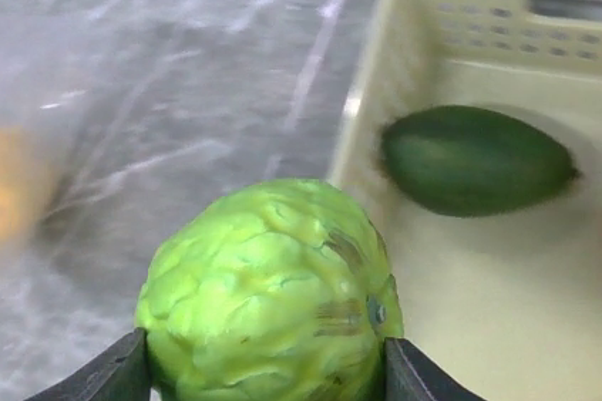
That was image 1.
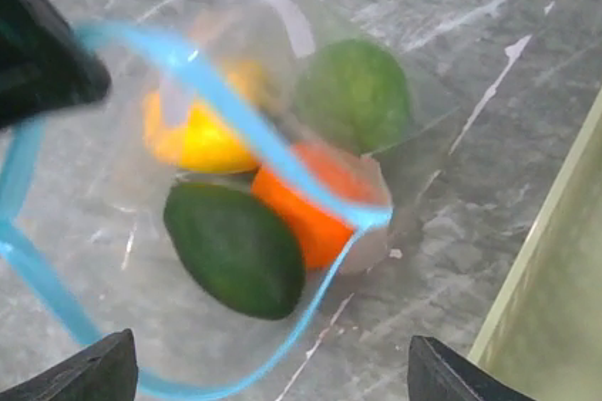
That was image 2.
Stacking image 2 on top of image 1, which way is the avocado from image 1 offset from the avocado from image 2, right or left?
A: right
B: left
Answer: A: right
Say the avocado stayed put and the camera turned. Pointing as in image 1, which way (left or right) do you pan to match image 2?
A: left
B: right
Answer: B: right
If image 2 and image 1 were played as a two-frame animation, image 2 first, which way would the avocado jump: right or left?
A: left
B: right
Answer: B: right
